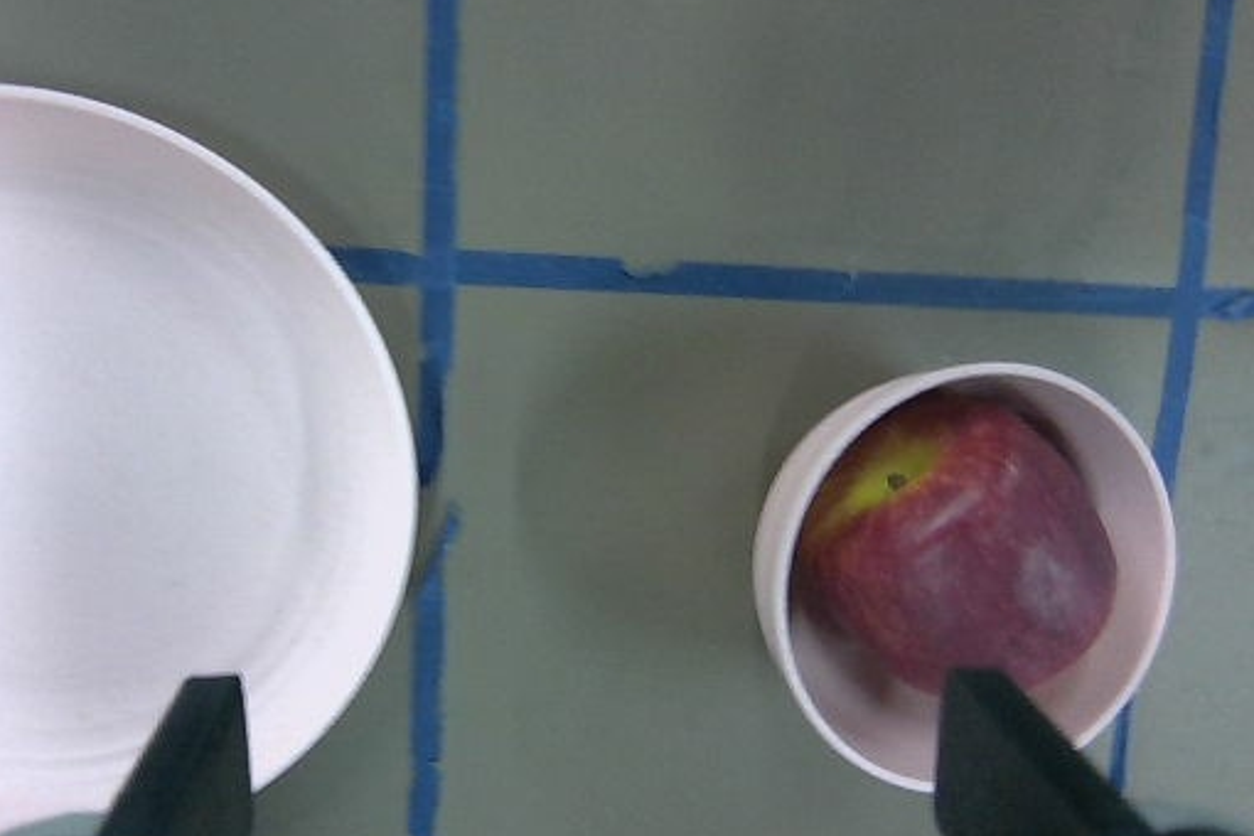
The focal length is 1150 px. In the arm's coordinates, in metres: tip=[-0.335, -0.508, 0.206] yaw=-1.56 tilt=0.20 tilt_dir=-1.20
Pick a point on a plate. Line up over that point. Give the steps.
Plate: pixel (57, 451)
Where the gripper would land: (445, 481)
Offset right in the picture ≈ -0.106 m
Offset up in the picture ≈ 0.014 m
Picture right, in the arm's axes = (cos(yaw), sin(yaw)) = (cos(-1.56), sin(-1.56)) = (0.011, -1.000)
Picture up, in the arm's axes = (-sin(yaw), cos(yaw)) = (1.000, 0.011)
Move = offset right * picture right + offset up * picture up = -0.106 * (0.011, -1.000) + 0.014 * (1.000, 0.011) = (0.013, 0.106) m
Target = tip + move = (-0.335, -0.508) + (0.013, 0.106) = (-0.322, -0.402) m
Length of the move = sqrt(0.013^2 + 0.106^2) = 0.107 m
Lined up before moving (within 0.02 m)? 0.107 >= 0.02, so no
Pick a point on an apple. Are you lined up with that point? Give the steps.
Apple: pixel (955, 544)
Where the gripper would land: (445, 481)
Offset right in the picture ≈ 0.132 m
Offset up in the picture ≈ -0.015 m
Picture right, in the arm's axes = (cos(yaw), sin(yaw)) = (cos(-1.56), sin(-1.56)) = (0.011, -1.000)
Picture up, in the arm's axes = (-sin(yaw), cos(yaw)) = (1.000, 0.011)
Move = offset right * picture right + offset up * picture up = 0.132 * (0.011, -1.000) + (-0.015) * (1.000, 0.011) = (-0.014, -0.132) m
Target = tip + move = (-0.335, -0.508) + (-0.014, -0.132) = (-0.349, -0.640) m
Length of the move = sqrt((-0.014)^2 + (-0.132)^2) = 0.133 m
Lined up (within 0.02 m)? 0.133 >= 0.02, so no
